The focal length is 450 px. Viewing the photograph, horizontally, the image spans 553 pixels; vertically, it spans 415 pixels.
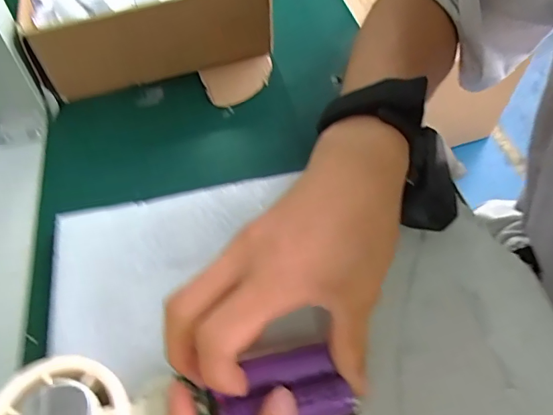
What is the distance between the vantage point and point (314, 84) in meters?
0.39

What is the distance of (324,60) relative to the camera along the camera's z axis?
404 mm

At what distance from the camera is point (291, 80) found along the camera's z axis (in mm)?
394

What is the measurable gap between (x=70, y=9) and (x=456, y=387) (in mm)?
381

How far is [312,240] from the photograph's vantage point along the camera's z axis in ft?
0.66

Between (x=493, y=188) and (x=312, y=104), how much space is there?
1070 millimetres

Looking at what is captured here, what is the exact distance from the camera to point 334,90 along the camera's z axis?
392 mm

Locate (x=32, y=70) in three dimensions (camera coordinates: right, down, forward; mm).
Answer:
(-200, -112, 346)

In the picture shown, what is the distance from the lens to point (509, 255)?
28.3cm

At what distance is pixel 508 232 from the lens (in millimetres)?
435

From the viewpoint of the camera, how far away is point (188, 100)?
1.240 feet

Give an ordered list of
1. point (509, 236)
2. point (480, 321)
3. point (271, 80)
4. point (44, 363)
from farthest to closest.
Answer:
point (509, 236) > point (271, 80) > point (480, 321) > point (44, 363)

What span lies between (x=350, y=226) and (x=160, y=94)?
0.803 ft

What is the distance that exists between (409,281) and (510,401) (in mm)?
75

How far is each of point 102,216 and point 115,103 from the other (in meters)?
0.13

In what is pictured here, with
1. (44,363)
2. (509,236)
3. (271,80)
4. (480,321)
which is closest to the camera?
(44,363)

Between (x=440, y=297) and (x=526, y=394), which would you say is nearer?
(x=526, y=394)

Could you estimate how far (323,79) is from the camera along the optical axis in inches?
15.63

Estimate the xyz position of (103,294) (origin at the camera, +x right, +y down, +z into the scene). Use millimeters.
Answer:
(-108, 54, 271)

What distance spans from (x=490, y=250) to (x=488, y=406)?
0.306 feet

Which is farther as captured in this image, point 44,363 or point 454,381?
point 454,381

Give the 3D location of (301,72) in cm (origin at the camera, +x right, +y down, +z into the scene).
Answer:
(2.1, -12.2, 39.9)
